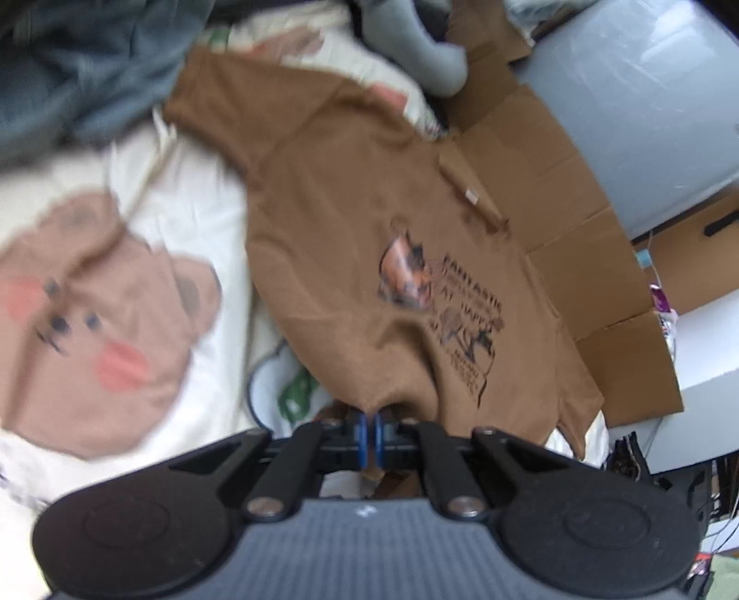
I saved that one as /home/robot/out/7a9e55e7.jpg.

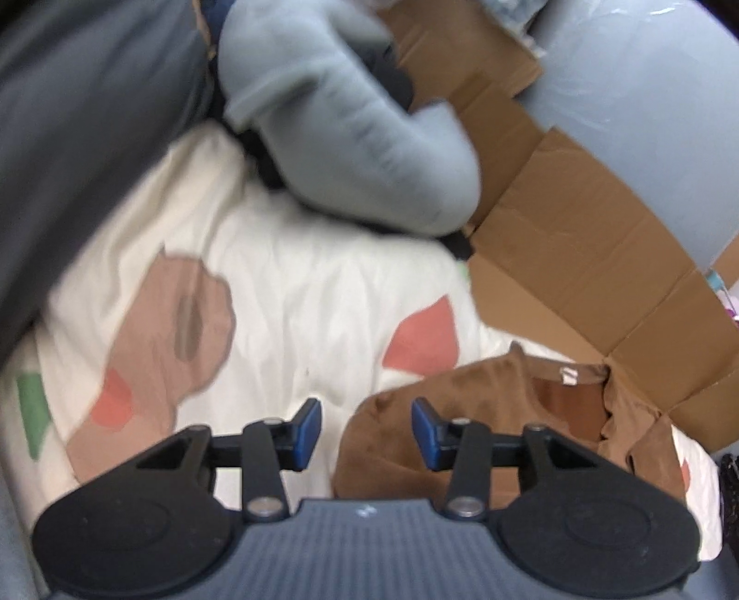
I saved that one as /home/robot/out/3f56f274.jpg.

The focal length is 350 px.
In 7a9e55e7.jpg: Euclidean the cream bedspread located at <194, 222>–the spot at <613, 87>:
75 cm
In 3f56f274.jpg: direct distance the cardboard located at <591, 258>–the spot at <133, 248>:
53 cm
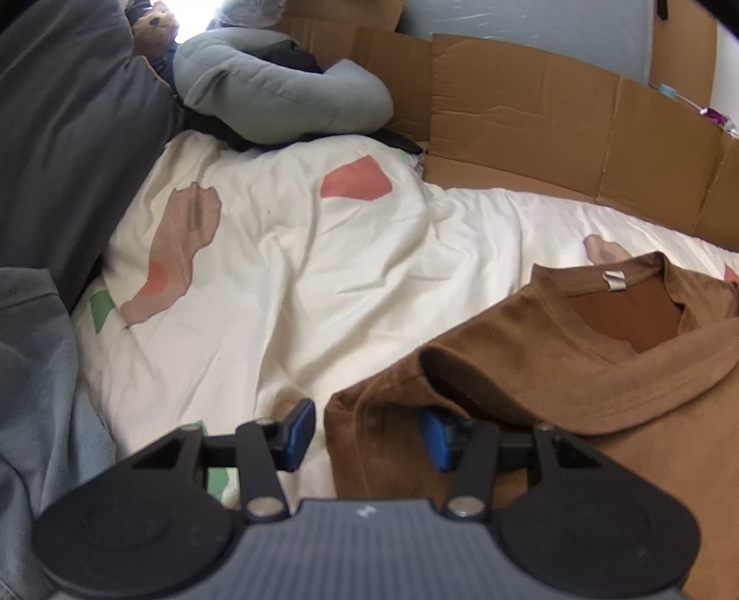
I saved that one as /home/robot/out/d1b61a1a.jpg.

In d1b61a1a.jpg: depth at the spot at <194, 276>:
26 cm
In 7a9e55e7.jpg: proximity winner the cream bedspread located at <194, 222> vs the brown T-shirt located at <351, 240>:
The cream bedspread
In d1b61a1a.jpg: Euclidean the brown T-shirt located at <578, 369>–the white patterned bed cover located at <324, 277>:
20 cm
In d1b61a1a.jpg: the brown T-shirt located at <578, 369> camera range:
20 cm
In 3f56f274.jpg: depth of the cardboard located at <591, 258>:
41 cm
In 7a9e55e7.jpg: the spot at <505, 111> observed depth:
56 cm
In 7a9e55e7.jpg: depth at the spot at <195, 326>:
23 cm
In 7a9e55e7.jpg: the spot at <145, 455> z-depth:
18 cm
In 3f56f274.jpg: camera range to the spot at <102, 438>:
14 cm
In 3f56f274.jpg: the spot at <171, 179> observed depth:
18 cm
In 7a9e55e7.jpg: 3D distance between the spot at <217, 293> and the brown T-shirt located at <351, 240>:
15 cm
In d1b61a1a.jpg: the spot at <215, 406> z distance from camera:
18 cm
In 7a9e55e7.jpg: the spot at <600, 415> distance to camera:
59 cm
